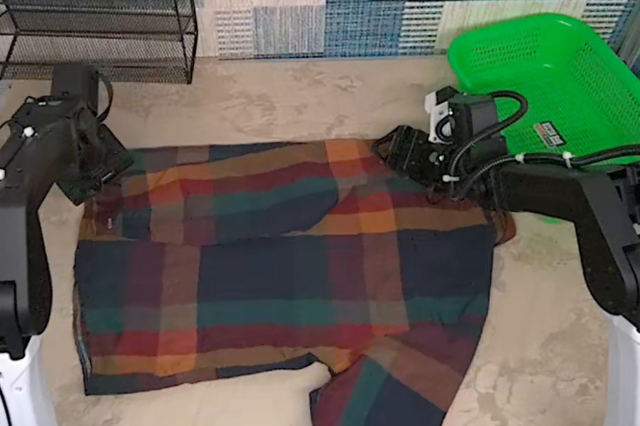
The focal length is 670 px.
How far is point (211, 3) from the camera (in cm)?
117.4
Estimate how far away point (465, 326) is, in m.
0.907
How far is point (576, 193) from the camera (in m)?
0.609
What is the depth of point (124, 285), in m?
0.942
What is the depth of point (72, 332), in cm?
90.7
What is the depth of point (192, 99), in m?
1.186
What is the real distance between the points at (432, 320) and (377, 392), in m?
0.129
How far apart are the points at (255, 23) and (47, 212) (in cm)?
48.3
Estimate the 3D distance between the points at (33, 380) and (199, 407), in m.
0.310
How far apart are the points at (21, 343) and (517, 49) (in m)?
0.954
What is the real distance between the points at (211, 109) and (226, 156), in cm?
12.6
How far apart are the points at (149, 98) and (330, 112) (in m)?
0.321
